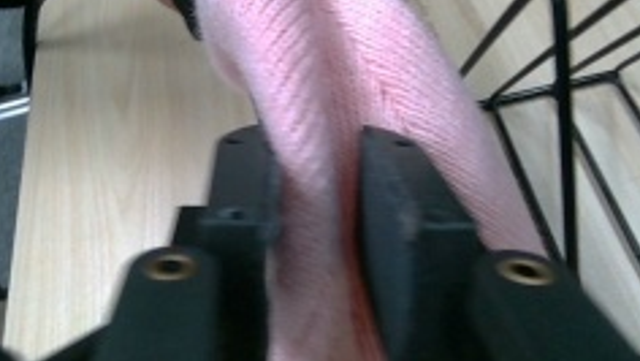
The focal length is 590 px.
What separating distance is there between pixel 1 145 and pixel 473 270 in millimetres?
1323

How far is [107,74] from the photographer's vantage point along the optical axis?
36.9 centimetres

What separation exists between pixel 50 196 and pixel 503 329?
0.32m

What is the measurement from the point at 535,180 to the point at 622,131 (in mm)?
50

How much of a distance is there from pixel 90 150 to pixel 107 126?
0.02 m

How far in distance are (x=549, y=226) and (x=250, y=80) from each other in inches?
7.90

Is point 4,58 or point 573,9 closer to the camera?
point 573,9

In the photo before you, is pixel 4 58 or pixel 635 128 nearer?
pixel 635 128

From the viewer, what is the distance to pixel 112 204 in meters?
0.32

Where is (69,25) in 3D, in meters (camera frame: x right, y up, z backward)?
(-0.180, 0.110, -0.398)

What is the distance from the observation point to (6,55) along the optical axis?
1.31 m

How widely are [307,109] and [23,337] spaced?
25.5cm

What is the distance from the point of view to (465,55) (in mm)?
334

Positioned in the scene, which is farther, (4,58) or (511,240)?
(4,58)

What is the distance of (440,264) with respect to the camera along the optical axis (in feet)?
0.26

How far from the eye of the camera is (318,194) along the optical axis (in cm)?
9.7

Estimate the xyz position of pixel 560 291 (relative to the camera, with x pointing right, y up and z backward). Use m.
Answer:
(0.026, -0.012, -0.070)

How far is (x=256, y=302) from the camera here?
80 millimetres

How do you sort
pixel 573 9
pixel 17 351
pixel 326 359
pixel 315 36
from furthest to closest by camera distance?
pixel 573 9
pixel 17 351
pixel 315 36
pixel 326 359

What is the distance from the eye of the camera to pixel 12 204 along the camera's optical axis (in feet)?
3.66

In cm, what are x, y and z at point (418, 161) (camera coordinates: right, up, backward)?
(1.5, 0.3, -9.5)

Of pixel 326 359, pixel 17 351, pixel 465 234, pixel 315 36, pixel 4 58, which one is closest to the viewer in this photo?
pixel 465 234

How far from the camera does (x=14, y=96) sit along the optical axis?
1222 mm
